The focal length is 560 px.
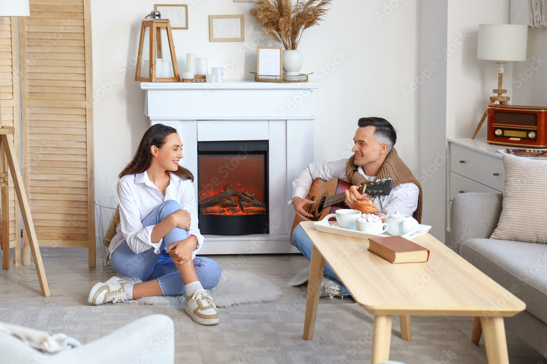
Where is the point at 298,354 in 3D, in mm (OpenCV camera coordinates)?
(98, 688, 2237)

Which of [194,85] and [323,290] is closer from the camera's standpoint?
[323,290]

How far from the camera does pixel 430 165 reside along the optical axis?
12.5 feet

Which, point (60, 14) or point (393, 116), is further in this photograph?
point (393, 116)

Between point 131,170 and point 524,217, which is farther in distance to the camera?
point 131,170

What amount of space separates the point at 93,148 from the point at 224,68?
1.04m

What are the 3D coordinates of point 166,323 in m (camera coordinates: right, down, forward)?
(-0.23, 0.31, 1.22)

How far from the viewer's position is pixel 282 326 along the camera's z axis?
250 centimetres

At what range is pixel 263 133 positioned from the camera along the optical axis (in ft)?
11.6

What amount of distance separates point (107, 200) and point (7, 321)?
135 cm

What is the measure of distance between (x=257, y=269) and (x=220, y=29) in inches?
63.6

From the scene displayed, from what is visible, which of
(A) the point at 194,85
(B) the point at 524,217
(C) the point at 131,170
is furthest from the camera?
(A) the point at 194,85

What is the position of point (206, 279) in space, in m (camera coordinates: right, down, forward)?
(-0.34, 0.50, 2.87)

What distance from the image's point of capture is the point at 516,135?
316 cm

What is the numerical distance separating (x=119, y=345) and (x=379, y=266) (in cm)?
93

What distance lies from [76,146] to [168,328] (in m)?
2.37

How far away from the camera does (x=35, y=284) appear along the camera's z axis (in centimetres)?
304

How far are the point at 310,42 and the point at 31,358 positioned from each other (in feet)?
10.4

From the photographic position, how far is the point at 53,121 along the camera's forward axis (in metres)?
3.32

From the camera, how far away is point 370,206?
7.47ft

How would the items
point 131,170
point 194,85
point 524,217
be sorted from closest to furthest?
point 524,217 → point 131,170 → point 194,85

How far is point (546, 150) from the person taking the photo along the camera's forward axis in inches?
114

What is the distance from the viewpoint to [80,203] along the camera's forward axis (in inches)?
133
